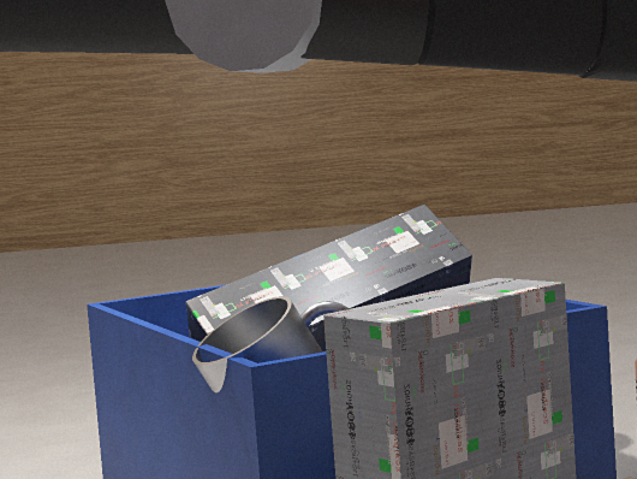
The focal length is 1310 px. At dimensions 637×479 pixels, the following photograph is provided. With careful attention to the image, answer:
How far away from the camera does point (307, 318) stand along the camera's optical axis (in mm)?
964

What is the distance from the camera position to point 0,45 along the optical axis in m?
0.60

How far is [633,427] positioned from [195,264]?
1.77m

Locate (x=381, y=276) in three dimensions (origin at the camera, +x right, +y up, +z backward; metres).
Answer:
(0.052, -0.030, -1.072)

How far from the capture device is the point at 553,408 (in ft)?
2.91

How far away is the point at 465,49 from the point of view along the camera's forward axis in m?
0.56

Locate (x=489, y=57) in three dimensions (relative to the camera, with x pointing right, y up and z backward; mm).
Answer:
(74, 79, -562)

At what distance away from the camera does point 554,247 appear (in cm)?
276.2

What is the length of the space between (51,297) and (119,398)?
4.734ft

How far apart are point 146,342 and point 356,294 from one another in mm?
181

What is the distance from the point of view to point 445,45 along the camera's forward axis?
555mm

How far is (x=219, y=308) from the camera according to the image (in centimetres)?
104.8

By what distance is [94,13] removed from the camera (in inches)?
22.24

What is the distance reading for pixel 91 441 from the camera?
1419 millimetres

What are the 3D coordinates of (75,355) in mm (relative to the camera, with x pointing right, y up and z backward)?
(-356, -169, -1935)
